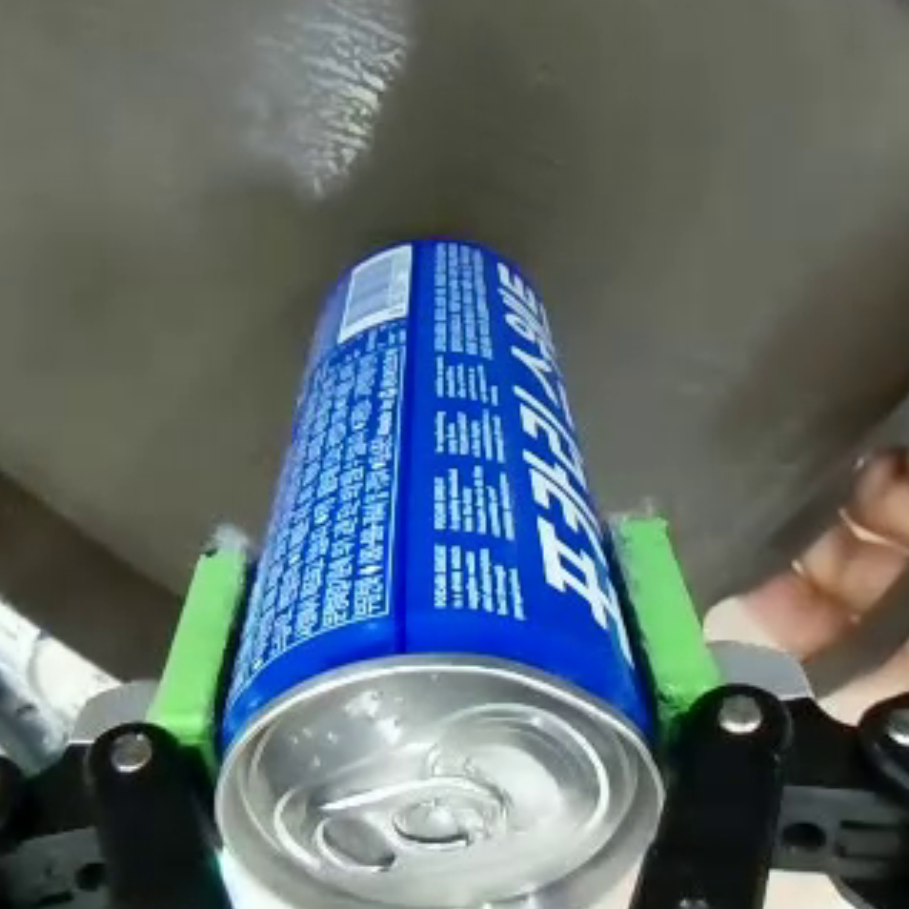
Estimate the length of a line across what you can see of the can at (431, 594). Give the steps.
Actual span ~ 4.4 cm
Edges: (250, 594), (618, 594)
Span in pixels = 618 - 250 = 368 px
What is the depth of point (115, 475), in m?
0.28
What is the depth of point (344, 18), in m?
0.23
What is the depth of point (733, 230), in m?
0.25
